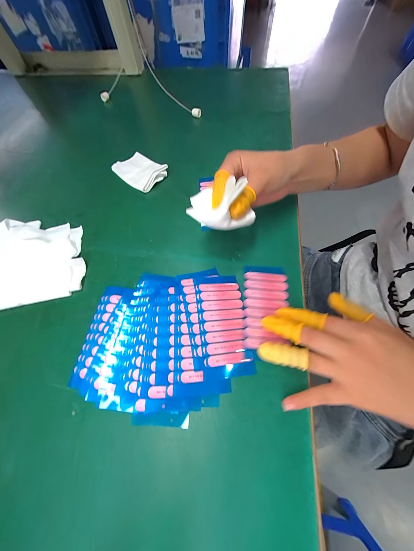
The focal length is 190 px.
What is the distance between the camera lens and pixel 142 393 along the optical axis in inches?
7.48

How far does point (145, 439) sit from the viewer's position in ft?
0.610

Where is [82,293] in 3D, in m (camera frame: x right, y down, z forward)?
(-0.166, 0.024, 0.254)

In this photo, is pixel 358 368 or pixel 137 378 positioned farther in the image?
pixel 137 378

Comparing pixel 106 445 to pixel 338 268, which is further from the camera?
pixel 338 268

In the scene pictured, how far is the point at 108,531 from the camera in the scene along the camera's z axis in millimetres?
165

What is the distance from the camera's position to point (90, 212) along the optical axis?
12.39 inches

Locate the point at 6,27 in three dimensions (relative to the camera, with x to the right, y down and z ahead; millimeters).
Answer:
(-741, -919, 703)

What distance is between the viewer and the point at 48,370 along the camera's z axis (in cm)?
21.0

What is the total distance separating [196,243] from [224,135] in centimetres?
27.2

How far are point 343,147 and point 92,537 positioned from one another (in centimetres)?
53.0

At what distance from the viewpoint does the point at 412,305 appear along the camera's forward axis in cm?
21.6

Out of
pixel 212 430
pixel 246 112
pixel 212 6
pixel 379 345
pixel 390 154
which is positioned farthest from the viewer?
pixel 212 6

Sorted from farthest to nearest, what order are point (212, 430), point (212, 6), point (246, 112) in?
point (212, 6) → point (246, 112) → point (212, 430)

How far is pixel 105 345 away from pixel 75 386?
0.050 metres

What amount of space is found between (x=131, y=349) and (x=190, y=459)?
4.67 inches

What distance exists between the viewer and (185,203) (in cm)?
32.1

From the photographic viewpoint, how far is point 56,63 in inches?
20.81

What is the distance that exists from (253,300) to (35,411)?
0.258 metres

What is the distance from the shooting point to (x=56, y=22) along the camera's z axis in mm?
673

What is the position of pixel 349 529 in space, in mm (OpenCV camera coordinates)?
(411, 736, 549)

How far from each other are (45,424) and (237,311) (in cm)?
22.9

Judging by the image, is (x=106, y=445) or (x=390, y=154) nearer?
(x=106, y=445)
